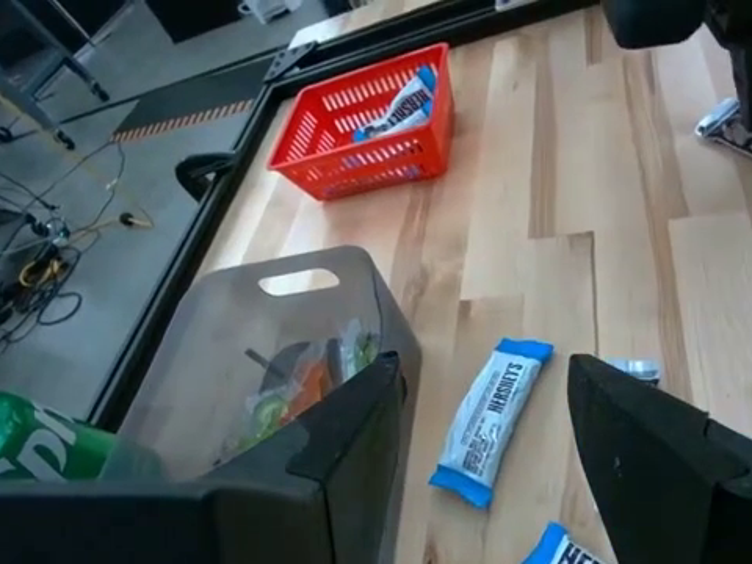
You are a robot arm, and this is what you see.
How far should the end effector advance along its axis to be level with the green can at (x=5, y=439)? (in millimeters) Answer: Roughly 118 mm ahead of the tips.
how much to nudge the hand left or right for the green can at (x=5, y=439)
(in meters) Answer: Around 0.234 m to the left.
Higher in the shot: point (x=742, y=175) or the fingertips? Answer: Point (x=742, y=175) is higher in the shot.
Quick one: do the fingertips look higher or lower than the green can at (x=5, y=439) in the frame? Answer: In the frame, the fingertips appear higher than the green can at (x=5, y=439).
